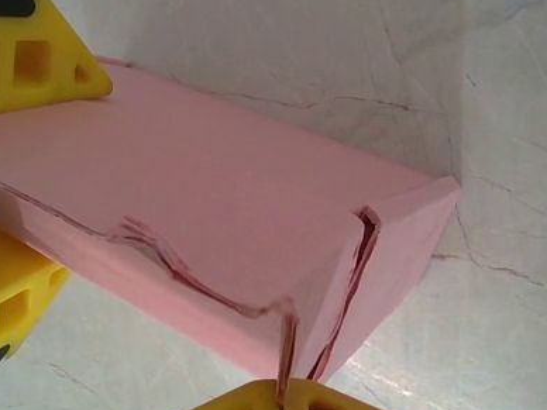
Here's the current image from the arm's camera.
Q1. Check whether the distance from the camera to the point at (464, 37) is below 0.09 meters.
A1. no

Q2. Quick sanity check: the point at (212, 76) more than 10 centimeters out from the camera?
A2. yes

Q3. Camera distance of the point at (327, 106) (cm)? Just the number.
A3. 21

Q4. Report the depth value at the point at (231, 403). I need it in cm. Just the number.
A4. 8

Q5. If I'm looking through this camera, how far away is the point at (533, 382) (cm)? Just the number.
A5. 19

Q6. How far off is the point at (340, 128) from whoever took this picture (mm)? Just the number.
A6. 207

